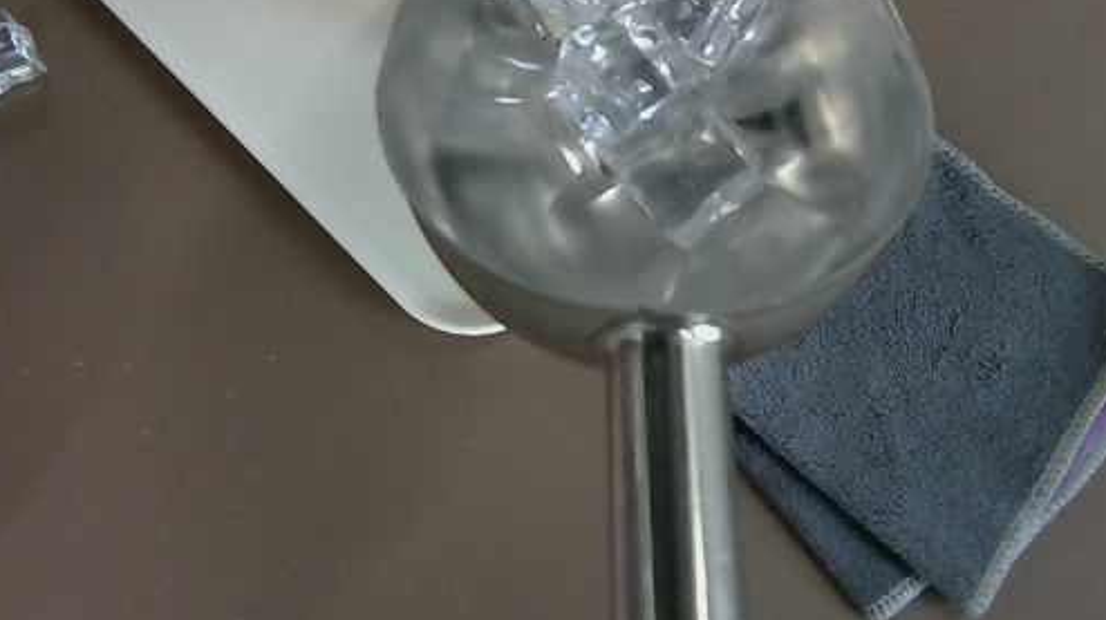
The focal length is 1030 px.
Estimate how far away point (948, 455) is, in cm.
32.3
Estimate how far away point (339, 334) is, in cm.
35.3
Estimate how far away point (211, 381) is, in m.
0.348
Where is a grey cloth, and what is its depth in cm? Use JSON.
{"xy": [945, 410], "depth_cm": 32.9}
